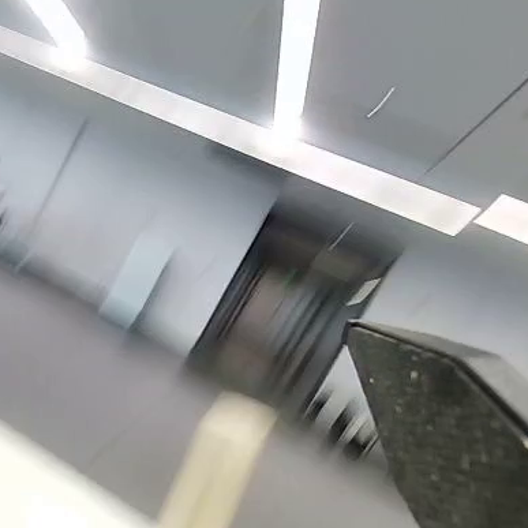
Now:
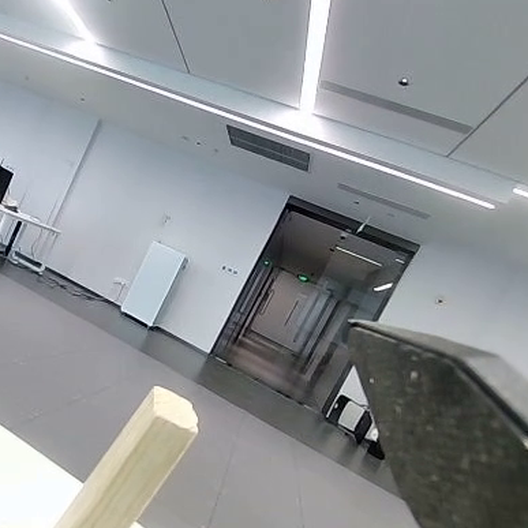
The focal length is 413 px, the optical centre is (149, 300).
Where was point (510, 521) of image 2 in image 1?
on the gripper
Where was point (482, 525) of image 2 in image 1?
on the gripper
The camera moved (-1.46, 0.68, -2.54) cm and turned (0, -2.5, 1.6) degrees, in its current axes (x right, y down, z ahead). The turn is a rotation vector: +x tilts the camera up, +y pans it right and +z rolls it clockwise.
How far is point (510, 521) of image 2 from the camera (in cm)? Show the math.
Match in image 1: it moves with the camera, so can't triangulate
Depth ≈ 6.2 cm
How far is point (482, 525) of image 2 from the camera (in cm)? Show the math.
Match in image 1: it moves with the camera, so can't triangulate
Depth ≈ 6.7 cm
